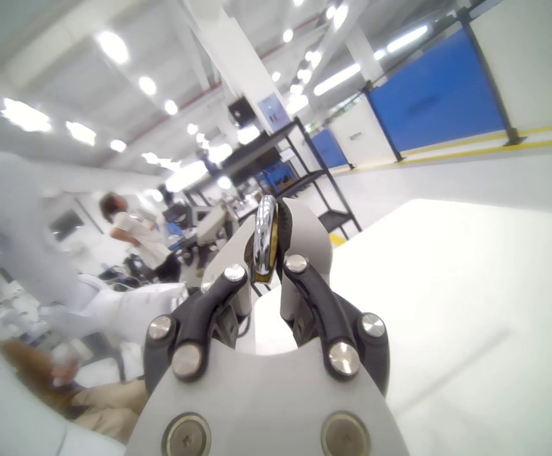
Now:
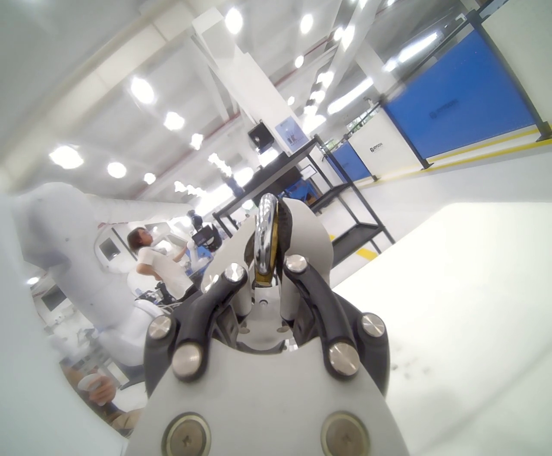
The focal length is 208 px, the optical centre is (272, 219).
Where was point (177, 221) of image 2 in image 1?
[148, 194]
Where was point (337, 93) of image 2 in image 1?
[323, 75]
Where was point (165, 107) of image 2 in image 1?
[139, 68]
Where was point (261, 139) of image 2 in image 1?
[241, 114]
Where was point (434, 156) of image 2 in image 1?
[408, 150]
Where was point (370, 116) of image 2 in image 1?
[353, 103]
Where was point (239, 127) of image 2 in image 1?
[219, 98]
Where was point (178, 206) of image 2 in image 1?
[150, 178]
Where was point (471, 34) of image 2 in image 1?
[458, 32]
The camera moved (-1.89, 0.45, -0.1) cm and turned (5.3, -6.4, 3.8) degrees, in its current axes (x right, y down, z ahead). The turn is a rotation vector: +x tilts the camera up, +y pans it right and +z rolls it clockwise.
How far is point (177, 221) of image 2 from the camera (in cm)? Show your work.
Same point in image 1: (148, 194)
Lens distortion: small
With the camera's turn undone = (148, 194) rotated by (-5.3, 6.4, -3.8) degrees = (177, 221)
Shift in x = 177 - 177 = 0 px, too small to triangulate
Estimated depth ~ 570.7 cm
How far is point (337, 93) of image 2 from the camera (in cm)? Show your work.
Same point in image 1: (323, 75)
Lens distortion: small
With the camera's turn undone = (323, 75) rotated by (-5.3, 6.4, -3.8) degrees = (336, 94)
Shift in x = 336 - 337 = -1 px, too small to triangulate
Estimated depth ~ 541.5 cm
